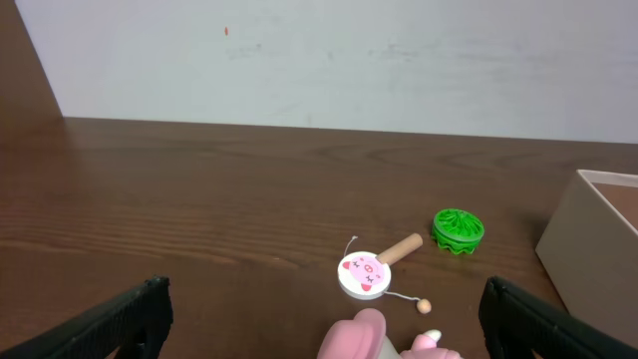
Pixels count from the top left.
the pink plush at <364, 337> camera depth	8.0in
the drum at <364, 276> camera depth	11.7in
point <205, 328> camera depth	10.3in
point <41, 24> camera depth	21.6in
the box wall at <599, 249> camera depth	9.5in
